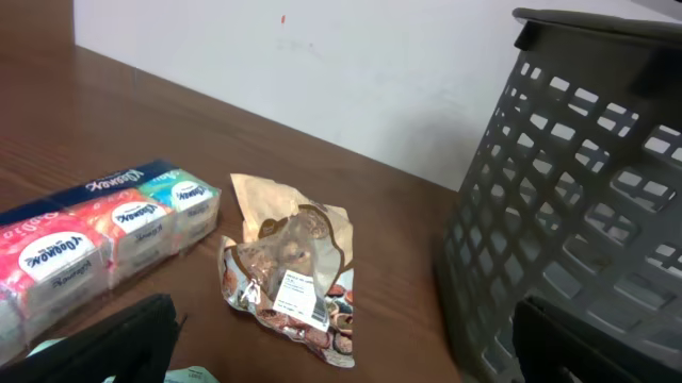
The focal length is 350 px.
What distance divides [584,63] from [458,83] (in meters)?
0.34

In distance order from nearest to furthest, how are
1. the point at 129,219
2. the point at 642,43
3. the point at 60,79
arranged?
the point at 642,43
the point at 129,219
the point at 60,79

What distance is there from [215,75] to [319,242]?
0.40 m

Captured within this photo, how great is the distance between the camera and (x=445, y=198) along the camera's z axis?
59.4 centimetres

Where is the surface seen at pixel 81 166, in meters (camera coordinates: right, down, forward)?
(-0.278, -0.027, 0.363)

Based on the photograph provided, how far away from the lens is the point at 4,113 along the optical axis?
15.54 inches

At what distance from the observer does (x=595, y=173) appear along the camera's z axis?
0.19 metres

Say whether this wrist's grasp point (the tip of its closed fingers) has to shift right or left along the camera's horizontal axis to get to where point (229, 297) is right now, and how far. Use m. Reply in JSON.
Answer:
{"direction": "left", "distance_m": 0.085}

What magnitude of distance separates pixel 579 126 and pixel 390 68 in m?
0.38

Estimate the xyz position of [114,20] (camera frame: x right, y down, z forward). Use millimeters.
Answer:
(-389, -292, 582)

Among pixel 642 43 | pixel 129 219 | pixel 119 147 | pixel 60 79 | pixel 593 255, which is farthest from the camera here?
pixel 60 79

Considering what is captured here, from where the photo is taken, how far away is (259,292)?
0.27 m

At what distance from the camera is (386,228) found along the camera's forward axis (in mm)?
457

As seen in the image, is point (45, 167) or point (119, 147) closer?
point (45, 167)

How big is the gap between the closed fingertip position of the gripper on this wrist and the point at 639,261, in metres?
0.17

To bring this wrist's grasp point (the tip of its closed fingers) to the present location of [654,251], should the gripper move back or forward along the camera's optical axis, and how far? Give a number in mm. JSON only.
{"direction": "forward", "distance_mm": 71}

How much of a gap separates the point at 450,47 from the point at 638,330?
0.45 metres

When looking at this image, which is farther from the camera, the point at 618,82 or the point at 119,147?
the point at 119,147

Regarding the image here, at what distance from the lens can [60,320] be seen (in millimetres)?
219

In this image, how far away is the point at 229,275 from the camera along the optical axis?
267 mm

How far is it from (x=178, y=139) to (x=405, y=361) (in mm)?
392

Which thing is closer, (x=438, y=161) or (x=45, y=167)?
(x=45, y=167)

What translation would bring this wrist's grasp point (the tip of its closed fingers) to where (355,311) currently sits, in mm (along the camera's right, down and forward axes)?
(12, 78, 228)

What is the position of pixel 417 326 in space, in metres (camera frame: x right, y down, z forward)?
(0.071, 0.130, 0.333)

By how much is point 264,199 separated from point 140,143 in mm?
209

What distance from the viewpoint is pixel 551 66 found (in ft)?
0.82

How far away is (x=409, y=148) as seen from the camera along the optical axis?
0.61 m
